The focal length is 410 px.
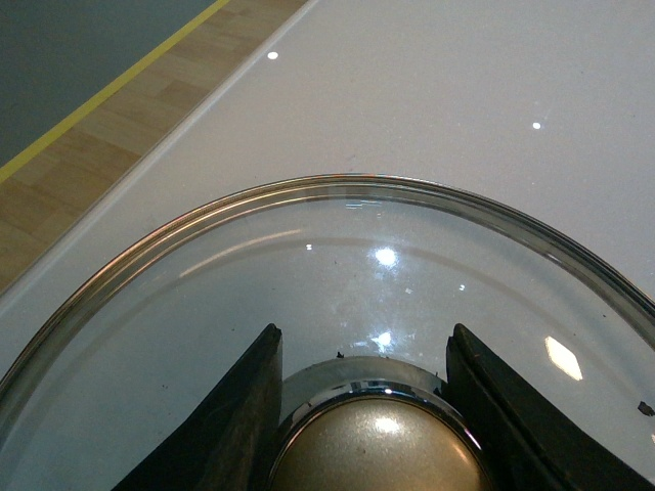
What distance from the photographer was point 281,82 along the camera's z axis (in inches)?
9.51

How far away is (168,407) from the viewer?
14.8 cm

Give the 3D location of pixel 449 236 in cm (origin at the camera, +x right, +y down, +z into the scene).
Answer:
(5.3, -0.6, 17.6)

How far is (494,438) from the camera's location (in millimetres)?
76

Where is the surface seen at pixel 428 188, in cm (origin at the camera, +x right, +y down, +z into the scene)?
(4.3, -2.7, 17.5)

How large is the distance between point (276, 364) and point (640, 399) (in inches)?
5.32

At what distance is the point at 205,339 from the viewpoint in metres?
0.162

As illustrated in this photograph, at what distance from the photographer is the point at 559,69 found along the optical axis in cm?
25.3

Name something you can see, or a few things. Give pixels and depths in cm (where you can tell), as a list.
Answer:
- knob (373, 456): 7.1 cm
- glass lid (306, 257)

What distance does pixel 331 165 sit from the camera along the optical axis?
203mm

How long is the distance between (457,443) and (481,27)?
29.2 cm

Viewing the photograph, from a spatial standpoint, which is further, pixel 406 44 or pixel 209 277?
pixel 406 44

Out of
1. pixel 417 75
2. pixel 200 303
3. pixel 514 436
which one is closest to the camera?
pixel 514 436

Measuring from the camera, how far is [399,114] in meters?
0.227

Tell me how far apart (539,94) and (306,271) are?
179 mm

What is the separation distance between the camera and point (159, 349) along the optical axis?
15.9 cm

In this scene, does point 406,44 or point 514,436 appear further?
point 406,44

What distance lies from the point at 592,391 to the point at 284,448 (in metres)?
0.124
